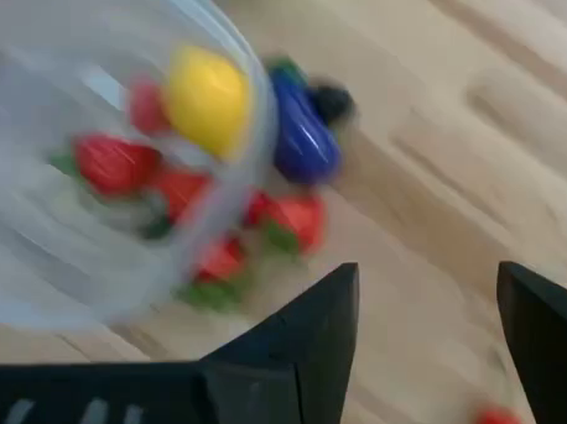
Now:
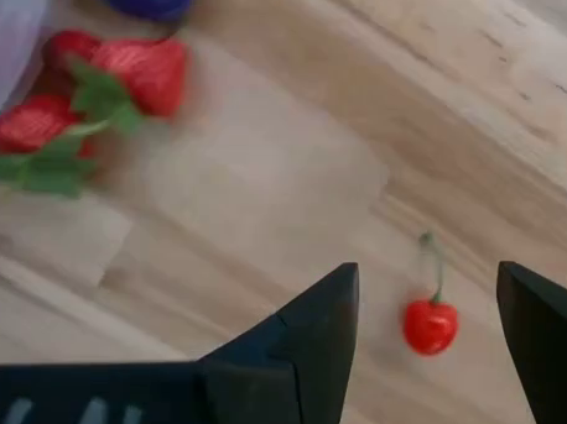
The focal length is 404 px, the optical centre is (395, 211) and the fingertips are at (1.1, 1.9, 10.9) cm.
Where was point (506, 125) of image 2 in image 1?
[548, 261]
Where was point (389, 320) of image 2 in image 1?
out of view
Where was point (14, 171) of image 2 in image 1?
[189, 290]
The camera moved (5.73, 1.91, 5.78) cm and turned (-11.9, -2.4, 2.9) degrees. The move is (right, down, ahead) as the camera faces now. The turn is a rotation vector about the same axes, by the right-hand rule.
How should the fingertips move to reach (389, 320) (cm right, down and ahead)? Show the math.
Match in image 1: out of view, so can't triangulate
Depth by eye ≈ 19.5 cm
Right of the camera = (x − centre x) × depth / focal length = (389 − 395) × 19.5 / 404 = -0.3 cm
Down from the camera = (y − centre y) × depth / focal length = (320 − 211) × 19.5 / 404 = 5.3 cm
Offset = (right, down, depth) − fingertips = (-0.3, 5.3, 19.5) − (1.1, 1.9, 10.9) = (-1.4, 3.4, 8.6) cm
Would closing now pinch that exact spot? no
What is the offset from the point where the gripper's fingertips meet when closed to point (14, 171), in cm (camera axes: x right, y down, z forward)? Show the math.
Match in image 1: (189, 290)
Lens distortion: small
Corrected for the turn = (189, 290) rotated by (11.9, 2.4, -2.9) degrees = (216, 214)
Parallax in x = 216 − 14 = 202 px
Pixels from centre = 216 − 395 = -179 px
Depth = (focal length × move right − pixels from centre × move ahead) / parallax = (404 × 5.73 − (-179) × 5.78) / 202 = (2314.92 − (-1034.62)) / 202 = 3349.54 / 202 = 16.6 cm
Right of the camera ≈ -15.9 cm
Down from the camera ≈ -1.7 cm
Offset = (right, down, depth) − fingertips = (-15.9, -1.7, 16.6) − (1.1, 1.9, 10.9) = (-17.0, -3.6, 5.7) cm
Would closing now pinch that exact spot? no
